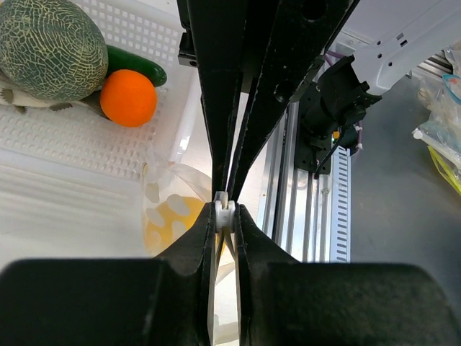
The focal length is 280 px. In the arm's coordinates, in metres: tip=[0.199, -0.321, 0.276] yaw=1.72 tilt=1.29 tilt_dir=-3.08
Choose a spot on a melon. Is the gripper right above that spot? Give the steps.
Melon: at (50, 47)
Where the gripper would land: (228, 212)
Gap right in the picture: about -0.161 m
Gap up in the picture: about 0.198 m
Picture right, in the arm's axes = (cos(yaw), sin(yaw)) = (cos(1.72), sin(1.72)) = (-0.149, 0.989)
Picture up, in the arm's axes = (-sin(yaw), cos(yaw)) = (-0.989, -0.149)
Move = gap right * picture right + gap up * picture up = -0.161 * (-0.149, 0.989) + 0.198 * (-0.989, -0.149) = (-0.172, -0.189) m
Goal = tip + move = (0.199, -0.321) + (-0.172, -0.189) = (0.027, -0.510) m
Distance to move = sqrt((-0.172)^2 + (-0.189)^2) = 0.256 m
Lined up (within 0.02 m)? 0.256 >= 0.02, so no
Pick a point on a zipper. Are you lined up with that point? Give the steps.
Zipper: at (225, 218)
Where the gripper would land: (228, 212)
Gap right in the picture: about -0.005 m
Gap up in the picture: about -0.007 m
Picture right, in the arm's axes = (cos(yaw), sin(yaw)) = (cos(1.72), sin(1.72)) = (-0.149, 0.989)
Picture up, in the arm's axes = (-sin(yaw), cos(yaw)) = (-0.989, -0.149)
Move = gap right * picture right + gap up * picture up = -0.005 * (-0.149, 0.989) + (-0.007) * (-0.989, -0.149) = (0.008, -0.004) m
Goal = tip + move = (0.199, -0.321) + (0.008, -0.004) = (0.207, -0.325) m
Distance to move = sqrt(0.008^2 + (-0.004)^2) = 0.009 m
Lined up (within 0.02 m)? 0.009 < 0.02, so yes
